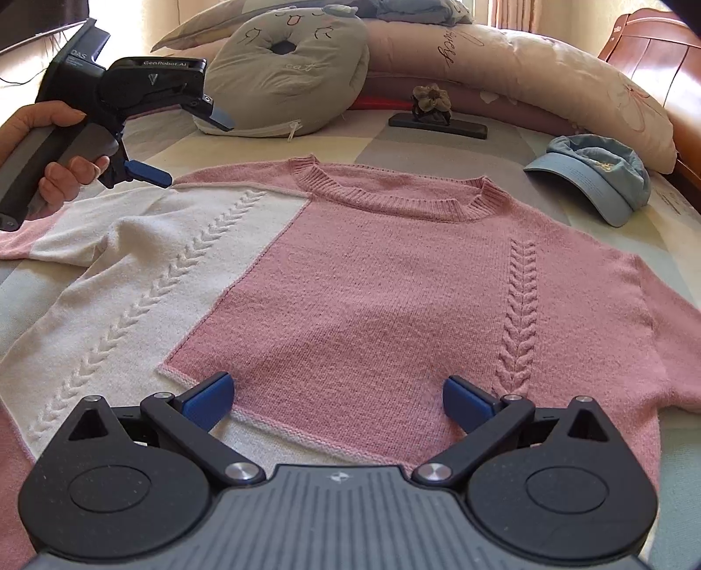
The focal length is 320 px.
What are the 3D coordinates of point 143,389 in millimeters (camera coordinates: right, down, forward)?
(-107, 49, 152)

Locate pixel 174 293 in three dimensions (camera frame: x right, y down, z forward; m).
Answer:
(-0.114, -0.006, 0.207)

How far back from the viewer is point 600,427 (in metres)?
0.061

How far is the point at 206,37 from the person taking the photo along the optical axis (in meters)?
0.632

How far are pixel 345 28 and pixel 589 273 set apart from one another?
1.754 ft

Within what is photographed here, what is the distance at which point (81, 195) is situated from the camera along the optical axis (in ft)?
1.221

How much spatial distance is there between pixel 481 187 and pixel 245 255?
9.22 inches

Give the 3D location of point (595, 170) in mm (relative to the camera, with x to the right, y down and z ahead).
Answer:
(324, -165, 292)

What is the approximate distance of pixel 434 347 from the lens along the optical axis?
167 mm

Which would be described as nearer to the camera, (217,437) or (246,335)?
(217,437)

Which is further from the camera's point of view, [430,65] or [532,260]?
[430,65]

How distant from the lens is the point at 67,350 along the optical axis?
0.170m

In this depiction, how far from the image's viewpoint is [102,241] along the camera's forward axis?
0.772ft

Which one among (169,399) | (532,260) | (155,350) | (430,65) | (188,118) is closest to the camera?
(169,399)

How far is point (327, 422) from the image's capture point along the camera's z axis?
0.460 feet

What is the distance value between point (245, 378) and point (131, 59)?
9.20 inches

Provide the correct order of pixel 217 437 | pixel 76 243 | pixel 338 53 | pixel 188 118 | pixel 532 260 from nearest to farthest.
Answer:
pixel 217 437, pixel 532 260, pixel 76 243, pixel 338 53, pixel 188 118

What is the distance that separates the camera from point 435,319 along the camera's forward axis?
0.179 m

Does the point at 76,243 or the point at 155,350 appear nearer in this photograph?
the point at 155,350

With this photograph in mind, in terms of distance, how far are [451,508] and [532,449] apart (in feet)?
0.083

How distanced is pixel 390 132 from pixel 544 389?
0.422m

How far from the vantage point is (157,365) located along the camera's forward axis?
0.534ft

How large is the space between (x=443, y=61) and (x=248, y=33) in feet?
1.258
